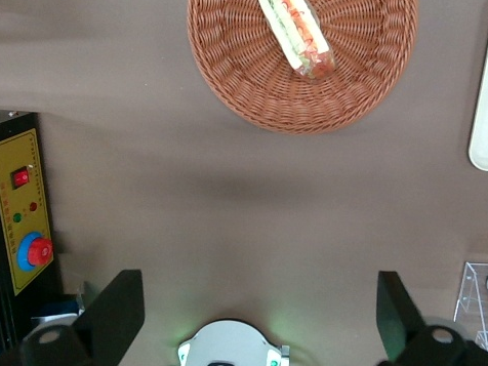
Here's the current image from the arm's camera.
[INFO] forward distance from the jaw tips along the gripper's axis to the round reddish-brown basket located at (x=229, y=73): 41.3 centimeters
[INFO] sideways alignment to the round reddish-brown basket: Left: 7.4 centimeters
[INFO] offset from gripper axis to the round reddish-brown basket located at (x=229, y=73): Left: 7.4 centimeters and up: 9.2 centimeters
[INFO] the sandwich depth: 46.4 centimeters
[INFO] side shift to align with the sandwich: Right: 1.6 centimeters
